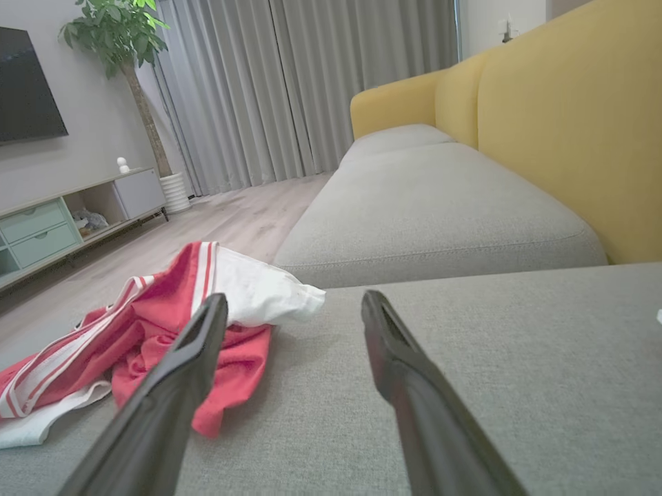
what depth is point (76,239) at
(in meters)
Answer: 2.064 m.
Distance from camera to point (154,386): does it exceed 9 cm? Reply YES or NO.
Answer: NO.
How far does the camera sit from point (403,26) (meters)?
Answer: 3.233 m.
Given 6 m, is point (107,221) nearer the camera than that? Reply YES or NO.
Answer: YES.
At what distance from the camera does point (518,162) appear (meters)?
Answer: 1.026 m.
